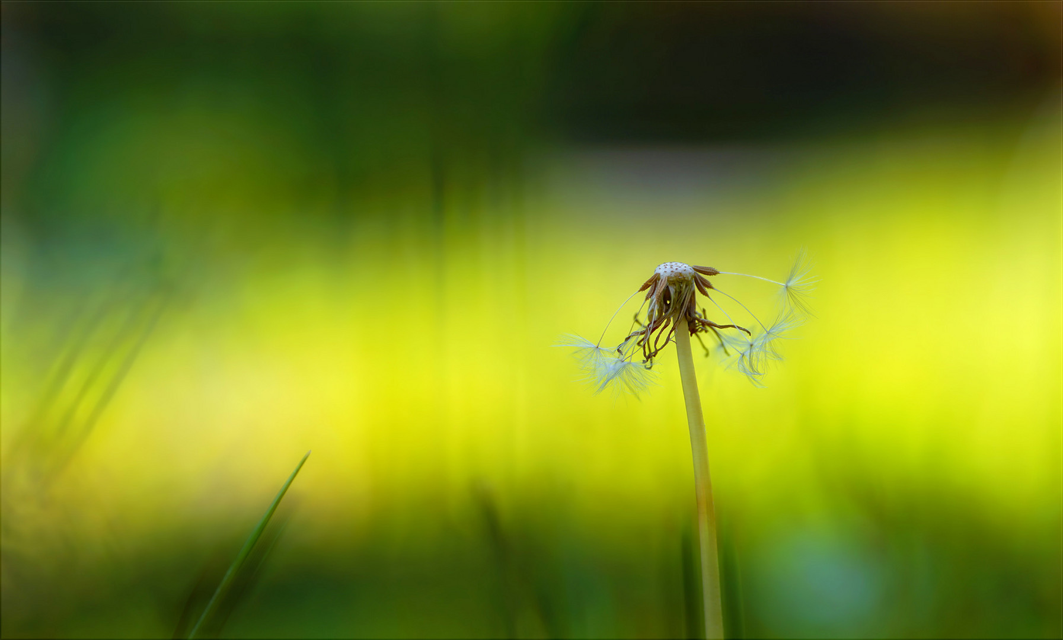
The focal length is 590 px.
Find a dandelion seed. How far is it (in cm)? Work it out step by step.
Pixel: (792, 285)
Edges: (721, 271), (814, 288)
Apparent size = sqrt((814 - 721)^2 + (288 - 271)^2) = 95 px
Physical size ≈ 2.0 cm
Distance from the camera = focal length * physical size / apparent size = 590 * 2.0 / 95 = 12.4 cm
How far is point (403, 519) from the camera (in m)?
0.16
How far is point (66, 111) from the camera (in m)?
0.17
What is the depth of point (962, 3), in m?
0.17
